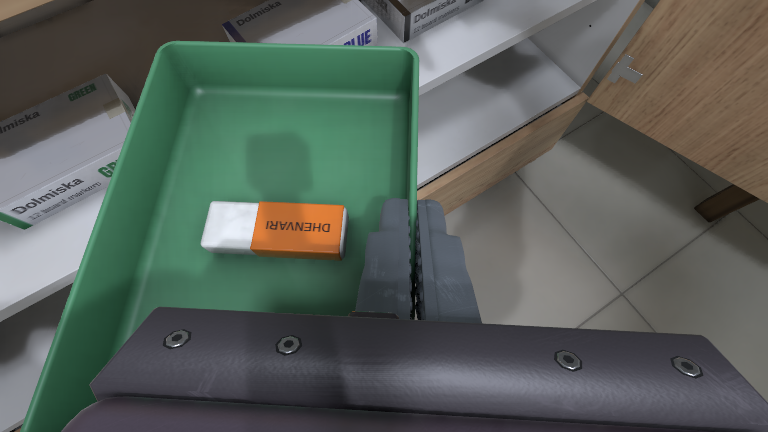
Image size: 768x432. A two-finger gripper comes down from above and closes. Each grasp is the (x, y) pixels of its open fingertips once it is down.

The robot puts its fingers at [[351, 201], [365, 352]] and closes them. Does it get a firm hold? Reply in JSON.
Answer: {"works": false, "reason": "blocked"}

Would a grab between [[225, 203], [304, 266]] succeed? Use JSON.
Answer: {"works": false, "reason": "finger_hits_object"}

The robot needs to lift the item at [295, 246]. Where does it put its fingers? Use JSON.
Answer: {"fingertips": [[272, 283], [287, 188]]}

